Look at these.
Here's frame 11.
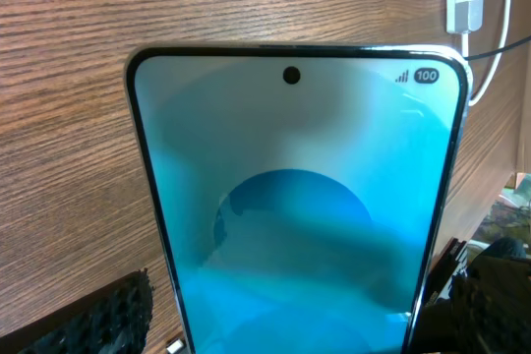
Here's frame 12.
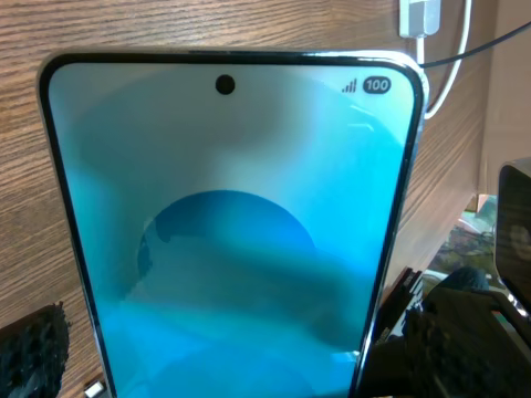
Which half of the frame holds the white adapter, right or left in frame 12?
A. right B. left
A. right
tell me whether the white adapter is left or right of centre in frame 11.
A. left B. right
B. right
